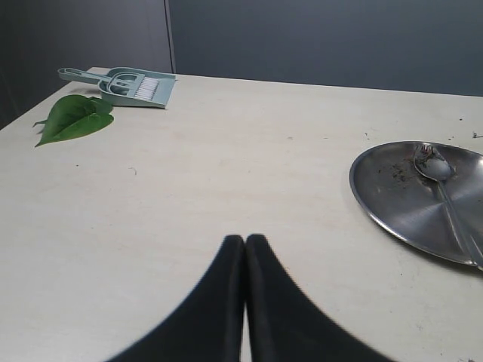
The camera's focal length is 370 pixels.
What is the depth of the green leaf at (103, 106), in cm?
56.5
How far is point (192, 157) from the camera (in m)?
0.48
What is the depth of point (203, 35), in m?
0.96
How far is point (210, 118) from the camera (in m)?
0.57
